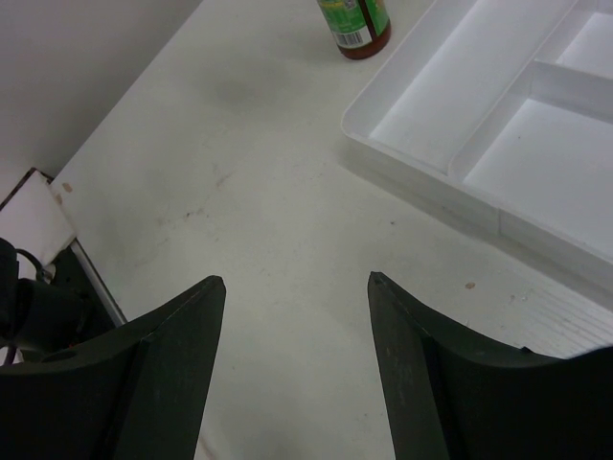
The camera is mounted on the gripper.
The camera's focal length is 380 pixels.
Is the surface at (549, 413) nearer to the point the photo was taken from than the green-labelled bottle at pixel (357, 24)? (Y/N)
Y

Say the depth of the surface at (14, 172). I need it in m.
approx. 0.551 metres

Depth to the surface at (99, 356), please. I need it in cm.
approx. 7.1 centimetres

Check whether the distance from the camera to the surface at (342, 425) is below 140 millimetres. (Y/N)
N

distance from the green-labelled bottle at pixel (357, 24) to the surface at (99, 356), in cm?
approx. 33.7 centimetres

